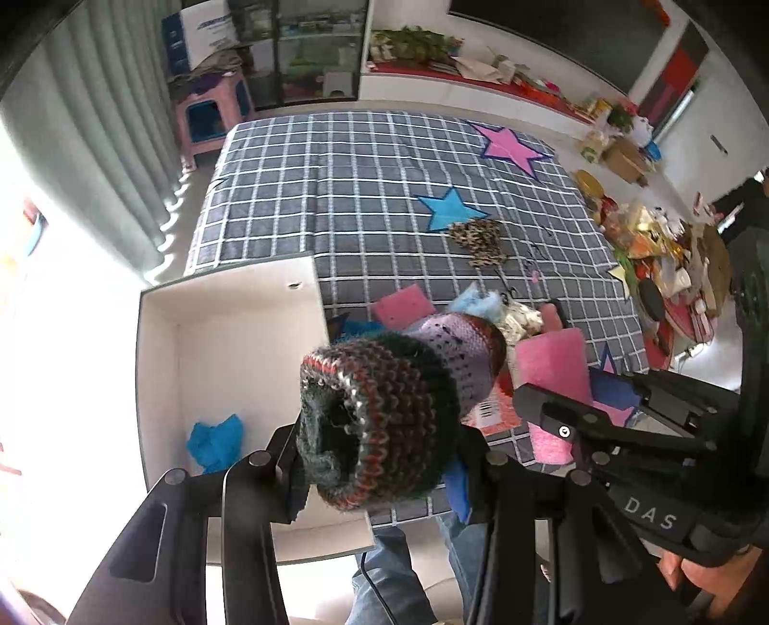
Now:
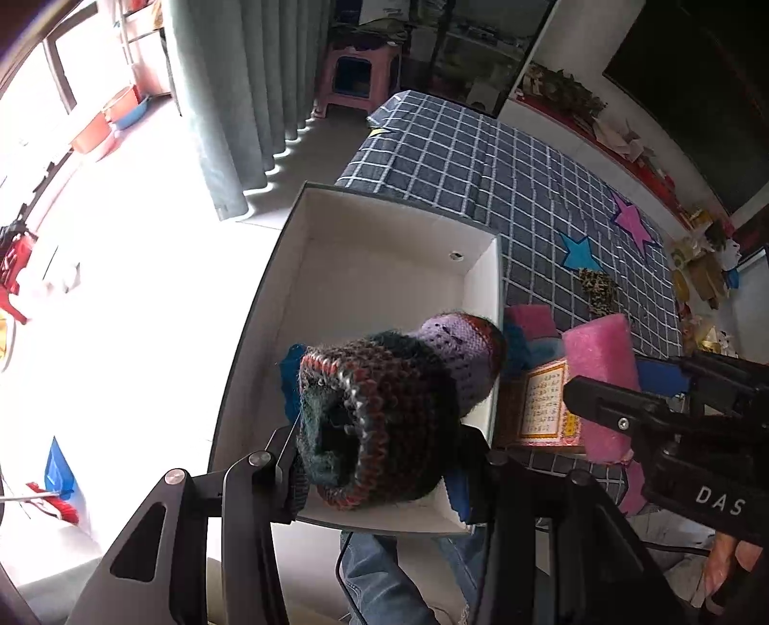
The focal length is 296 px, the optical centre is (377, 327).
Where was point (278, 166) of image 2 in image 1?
[169, 236]
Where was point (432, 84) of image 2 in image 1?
[284, 93]
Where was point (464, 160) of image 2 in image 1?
[297, 174]
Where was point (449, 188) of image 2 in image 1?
[285, 212]
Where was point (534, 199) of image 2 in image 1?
[381, 176]
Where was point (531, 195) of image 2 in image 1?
[377, 174]
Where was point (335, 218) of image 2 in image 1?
[181, 304]
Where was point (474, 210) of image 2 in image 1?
[315, 222]
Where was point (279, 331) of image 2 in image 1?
[182, 415]
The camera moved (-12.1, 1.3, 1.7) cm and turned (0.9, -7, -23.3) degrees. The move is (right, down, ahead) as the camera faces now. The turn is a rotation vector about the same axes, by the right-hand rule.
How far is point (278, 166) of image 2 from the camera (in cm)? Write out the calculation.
Match in image 1: (169, 236)
Lens distortion: too large to triangulate
Depth ≈ 106.0 cm
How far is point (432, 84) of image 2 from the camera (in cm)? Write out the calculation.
Match in image 1: (284, 93)
Lens distortion: too large to triangulate
Depth ≈ 124.2 cm
